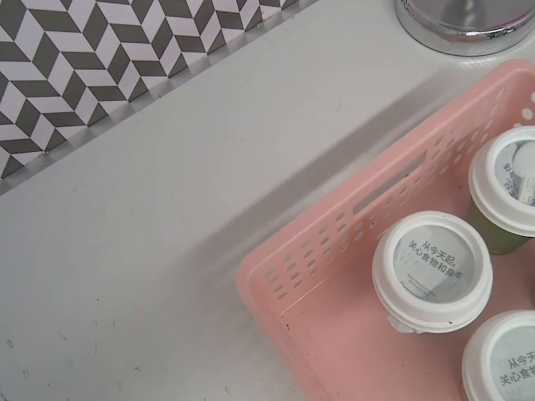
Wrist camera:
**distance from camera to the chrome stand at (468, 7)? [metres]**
0.398 metres

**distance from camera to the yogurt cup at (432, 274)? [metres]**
0.245 metres

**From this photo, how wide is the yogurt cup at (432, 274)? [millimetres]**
69 millimetres

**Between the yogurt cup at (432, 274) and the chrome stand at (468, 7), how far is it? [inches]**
11.6 inches

